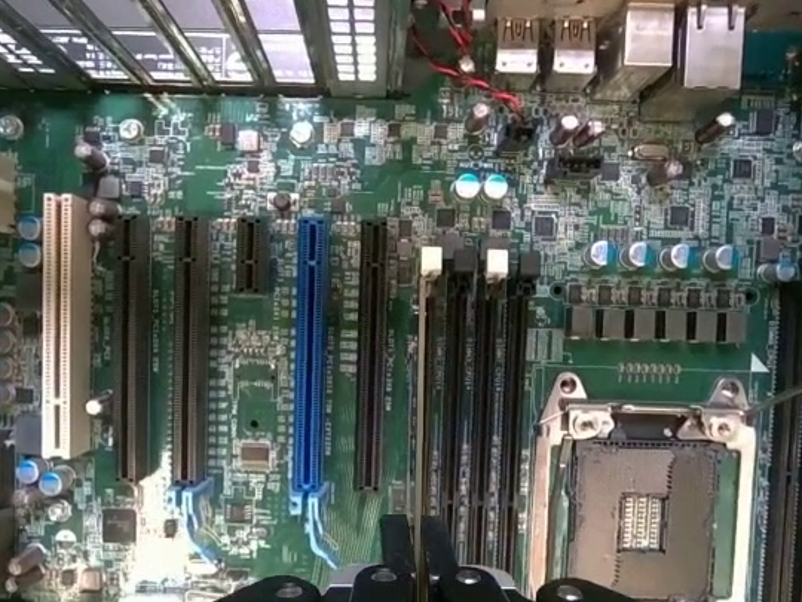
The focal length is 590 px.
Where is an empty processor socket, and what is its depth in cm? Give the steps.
Location: (637, 504)
Endpoints: (529, 492), (753, 505)
Apparent size = √((753 - 529)² + (505 - 492)²) = 224 px
Physical size ≈ 7.8 cm
Distance = focal length · physical size / apparent size = 590 · 7.8 / 224 = 20.5 cm
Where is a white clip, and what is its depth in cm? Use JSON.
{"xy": [432, 259], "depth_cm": 18.2}
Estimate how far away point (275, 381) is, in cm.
20.2
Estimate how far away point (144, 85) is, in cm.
19.4
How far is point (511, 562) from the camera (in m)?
0.201
